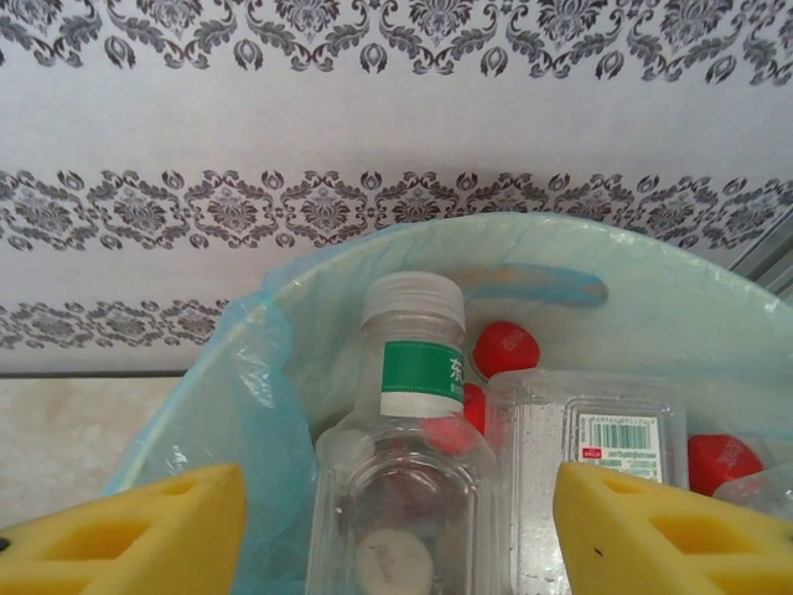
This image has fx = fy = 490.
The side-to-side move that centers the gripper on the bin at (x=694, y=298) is 12.1 cm to the right.
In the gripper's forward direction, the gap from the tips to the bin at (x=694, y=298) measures 10.9 cm.
